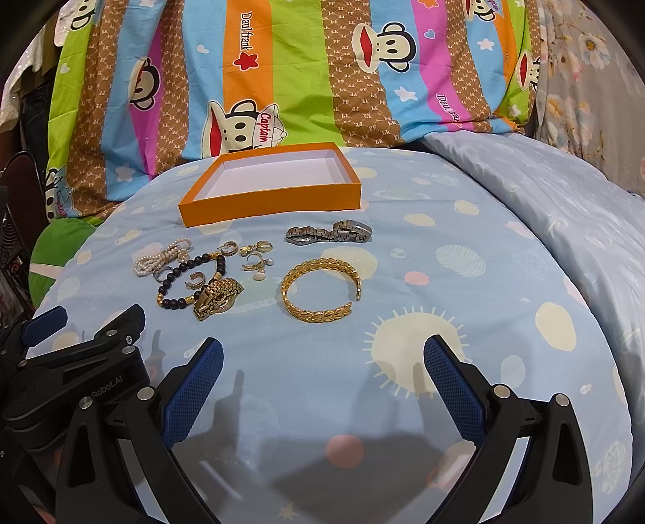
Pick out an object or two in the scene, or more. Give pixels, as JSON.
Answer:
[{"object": "gold bangle", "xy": [321, 290]}]

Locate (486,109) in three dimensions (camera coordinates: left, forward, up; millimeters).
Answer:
(-512, 538, 513)

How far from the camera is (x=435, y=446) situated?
0.329 feet

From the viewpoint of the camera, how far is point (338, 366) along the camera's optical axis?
141mm

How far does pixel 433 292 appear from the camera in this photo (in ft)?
0.588

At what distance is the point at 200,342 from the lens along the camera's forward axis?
15.4 cm

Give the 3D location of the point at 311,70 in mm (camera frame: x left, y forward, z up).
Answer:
(32, 496, 523)

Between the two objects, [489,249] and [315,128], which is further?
[315,128]

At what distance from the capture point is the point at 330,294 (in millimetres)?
183

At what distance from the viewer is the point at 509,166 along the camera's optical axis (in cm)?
34.7

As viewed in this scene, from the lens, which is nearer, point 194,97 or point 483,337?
point 483,337

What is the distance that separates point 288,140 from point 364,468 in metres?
0.625

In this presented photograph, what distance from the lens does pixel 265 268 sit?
207 millimetres

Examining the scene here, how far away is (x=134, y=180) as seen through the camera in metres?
0.533

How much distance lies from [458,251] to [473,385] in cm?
17.6

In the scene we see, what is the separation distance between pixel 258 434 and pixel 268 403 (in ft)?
0.066

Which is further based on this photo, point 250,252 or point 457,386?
point 250,252

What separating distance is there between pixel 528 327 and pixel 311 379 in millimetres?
170
